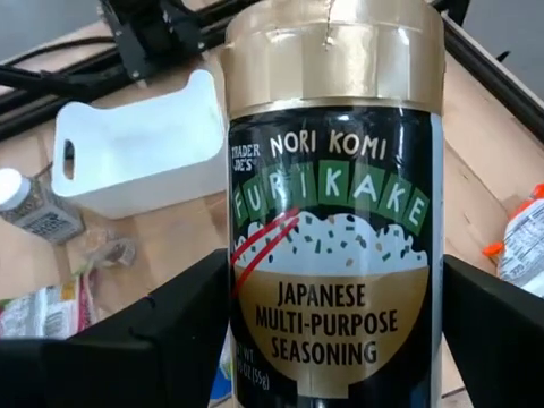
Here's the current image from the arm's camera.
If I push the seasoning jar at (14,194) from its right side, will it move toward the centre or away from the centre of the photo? Away from the centre
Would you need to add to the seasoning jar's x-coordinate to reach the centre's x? Yes
